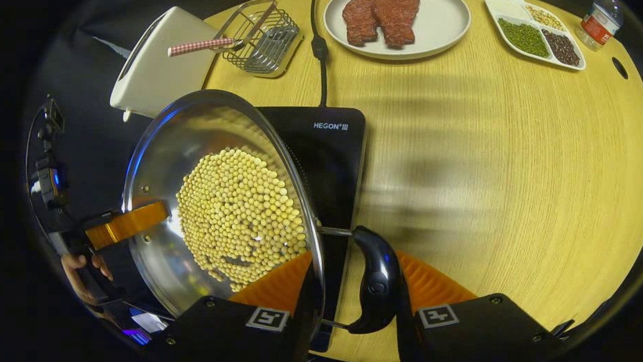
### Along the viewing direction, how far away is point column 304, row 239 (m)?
0.172 m

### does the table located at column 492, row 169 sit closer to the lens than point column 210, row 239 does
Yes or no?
yes

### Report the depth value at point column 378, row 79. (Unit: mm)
221 mm

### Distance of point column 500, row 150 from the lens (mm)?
173 mm

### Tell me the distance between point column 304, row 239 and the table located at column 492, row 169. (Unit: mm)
197 mm

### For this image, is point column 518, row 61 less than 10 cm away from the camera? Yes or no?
no

